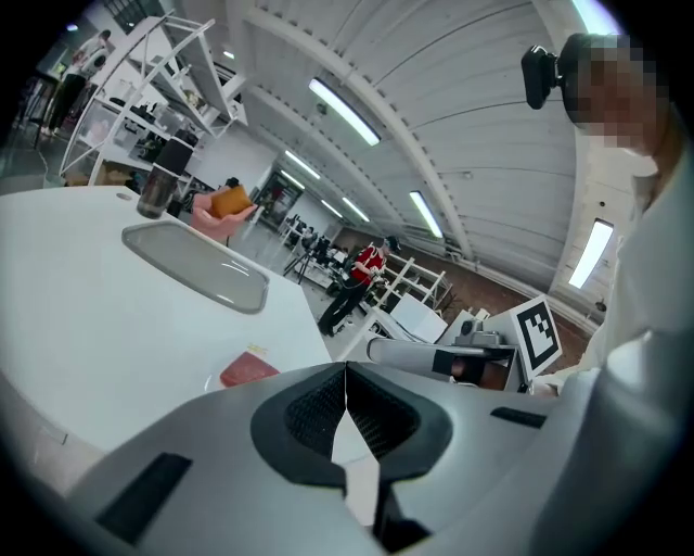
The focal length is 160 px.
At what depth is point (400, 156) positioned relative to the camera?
2318 millimetres

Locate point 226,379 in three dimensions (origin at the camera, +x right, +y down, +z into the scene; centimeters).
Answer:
(-14.0, 12.0, 14.8)

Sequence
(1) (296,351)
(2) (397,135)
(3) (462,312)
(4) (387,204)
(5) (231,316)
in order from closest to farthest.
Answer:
(5) (231,316) < (1) (296,351) < (2) (397,135) < (3) (462,312) < (4) (387,204)

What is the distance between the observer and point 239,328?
254 millimetres

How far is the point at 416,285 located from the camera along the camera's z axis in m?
3.520

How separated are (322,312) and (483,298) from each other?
3.268 meters

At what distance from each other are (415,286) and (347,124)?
351.4 centimetres

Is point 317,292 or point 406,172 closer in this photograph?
point 406,172

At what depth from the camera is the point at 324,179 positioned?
456.4 centimetres

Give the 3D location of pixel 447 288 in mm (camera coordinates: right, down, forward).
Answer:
(2314, 259, 3408)

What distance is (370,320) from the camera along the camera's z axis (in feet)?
4.562

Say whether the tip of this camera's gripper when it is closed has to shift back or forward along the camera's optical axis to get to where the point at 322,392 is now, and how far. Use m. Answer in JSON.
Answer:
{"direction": "back", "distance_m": 0.034}

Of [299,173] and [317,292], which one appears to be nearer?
[317,292]

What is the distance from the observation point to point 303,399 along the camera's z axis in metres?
0.069

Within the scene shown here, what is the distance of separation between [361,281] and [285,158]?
15.305 feet

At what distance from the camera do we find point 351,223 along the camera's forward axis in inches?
209.43

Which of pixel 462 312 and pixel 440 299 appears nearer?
pixel 462 312

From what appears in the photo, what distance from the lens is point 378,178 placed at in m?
3.352

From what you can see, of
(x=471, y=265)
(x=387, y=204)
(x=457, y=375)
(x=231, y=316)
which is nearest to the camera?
(x=457, y=375)

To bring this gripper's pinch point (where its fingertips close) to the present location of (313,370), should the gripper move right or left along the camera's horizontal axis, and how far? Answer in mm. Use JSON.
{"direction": "left", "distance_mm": 26}

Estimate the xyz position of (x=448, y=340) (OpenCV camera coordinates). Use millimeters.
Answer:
(1807, 1124, 2526)

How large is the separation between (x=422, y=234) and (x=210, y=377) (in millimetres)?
4645

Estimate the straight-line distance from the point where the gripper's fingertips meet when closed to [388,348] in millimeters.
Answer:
45

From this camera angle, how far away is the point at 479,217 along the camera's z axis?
2.262m

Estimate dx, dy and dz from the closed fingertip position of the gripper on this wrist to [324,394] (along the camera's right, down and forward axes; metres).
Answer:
(-0.019, 0.010, -0.033)

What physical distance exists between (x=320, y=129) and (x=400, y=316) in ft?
12.710

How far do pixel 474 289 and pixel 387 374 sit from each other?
160.19 inches
